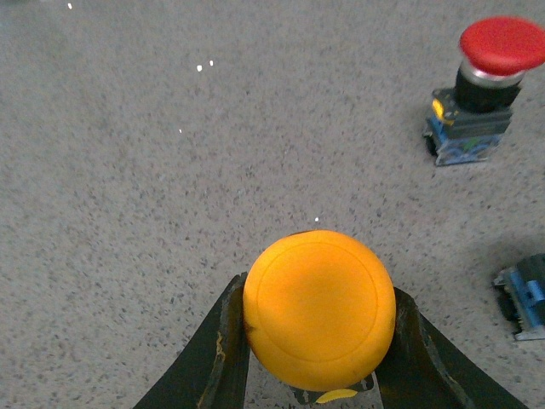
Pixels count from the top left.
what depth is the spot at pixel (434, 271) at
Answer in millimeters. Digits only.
177
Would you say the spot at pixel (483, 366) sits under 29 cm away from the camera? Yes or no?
Yes
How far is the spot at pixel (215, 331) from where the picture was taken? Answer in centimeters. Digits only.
7.2
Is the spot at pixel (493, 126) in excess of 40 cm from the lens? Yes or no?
No
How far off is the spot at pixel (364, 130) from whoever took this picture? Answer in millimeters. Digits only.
237
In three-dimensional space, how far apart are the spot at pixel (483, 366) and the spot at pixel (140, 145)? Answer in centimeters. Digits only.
24.8
